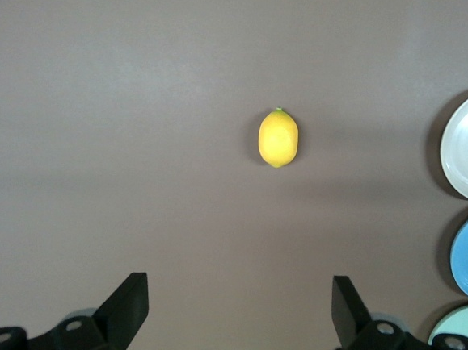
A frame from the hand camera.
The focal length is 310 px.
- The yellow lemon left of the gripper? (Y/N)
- N
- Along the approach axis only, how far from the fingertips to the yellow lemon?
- 31.6 cm
